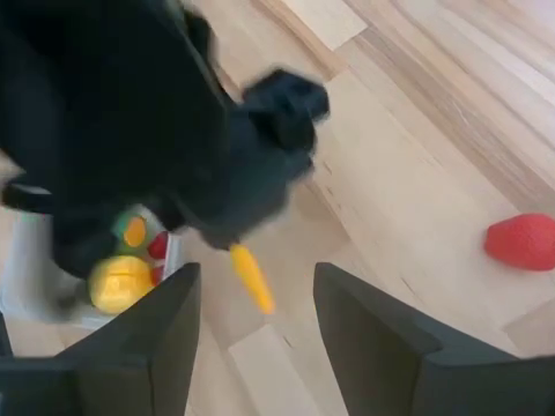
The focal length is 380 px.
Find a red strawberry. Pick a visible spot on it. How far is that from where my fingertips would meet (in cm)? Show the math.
Where the fingertips would meet: pixel (264, 274), depth ≈ 10.9 cm
Red strawberry: pixel (525, 240), depth ≈ 24.3 cm
Ahead = object depth - fingertip depth = 24.3 - 10.9 = 13.4 cm
Right of the fingertips ≈ 18.5 cm
Down from the fingertips ≈ 0.1 cm
Straight-line distance = sqrt(ahead^2 + right^2 + down^2) = sqrt(13.4^2 + 18.5^2 + 0.1^2) = 22.8 cm
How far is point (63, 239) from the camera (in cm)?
18.7
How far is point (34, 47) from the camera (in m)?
0.084
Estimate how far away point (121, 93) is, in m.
0.093
